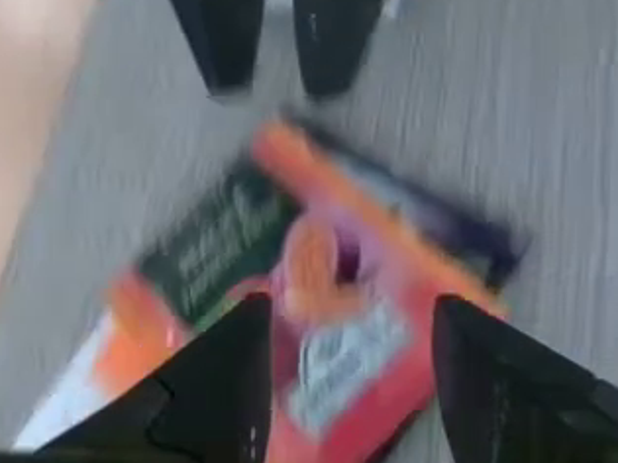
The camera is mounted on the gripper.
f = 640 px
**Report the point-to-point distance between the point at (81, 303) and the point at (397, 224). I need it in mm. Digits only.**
89

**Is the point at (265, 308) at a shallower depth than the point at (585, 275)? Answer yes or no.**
yes

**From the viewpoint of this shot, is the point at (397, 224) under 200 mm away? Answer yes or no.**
yes

